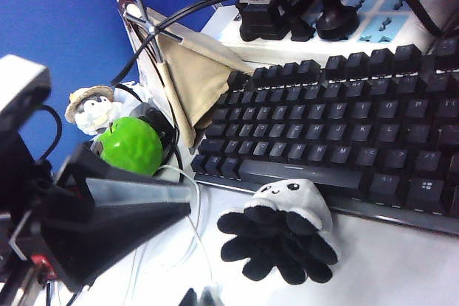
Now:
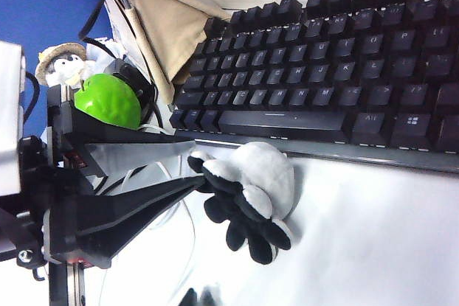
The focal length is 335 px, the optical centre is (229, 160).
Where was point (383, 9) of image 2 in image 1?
[397, 76]
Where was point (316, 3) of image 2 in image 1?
[335, 66]
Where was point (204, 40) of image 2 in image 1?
[226, 90]
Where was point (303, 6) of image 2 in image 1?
[322, 67]
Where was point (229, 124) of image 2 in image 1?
[248, 173]
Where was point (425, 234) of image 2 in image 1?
[439, 295]
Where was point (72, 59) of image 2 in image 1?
[101, 100]
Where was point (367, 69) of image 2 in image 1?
[383, 132]
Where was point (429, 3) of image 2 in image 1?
[441, 75]
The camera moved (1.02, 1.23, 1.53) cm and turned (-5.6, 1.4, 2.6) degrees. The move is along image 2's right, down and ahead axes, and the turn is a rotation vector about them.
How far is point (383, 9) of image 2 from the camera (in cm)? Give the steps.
Match in image 1: (397, 76)
Lens distortion: small
With the camera's turn undone = (397, 76) rotated by (5.6, -1.4, -2.6) degrees = (387, 34)
Shift in y = 34 - 9 = 25 px
Pixels from centre = 34 - 160 = -126 px
Depth = (focal length × move down - pixels from centre × move ahead) / shift = (335 × 1.23 - (-126) × 1.53) / 25 = (412.05 - (-192.78)) / 25 = 604.83 / 25 = 24.2 cm
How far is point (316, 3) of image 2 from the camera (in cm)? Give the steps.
Match in image 1: (335, 66)
Lens distortion: small
With the camera's turn undone = (335, 66) rotated by (5.6, -1.4, -2.6) degrees = (324, 26)
Shift in y = 26 - 3 = 23 px
Pixels from centre = 26 - 160 = -134 px
Depth = (focal length × move down - pixels from centre × move ahead) / shift = (335 × 1.23 - (-134) × 1.53) / 23 = (412.05 - (-205.02)) / 23 = 617.07 / 23 = 26.8 cm
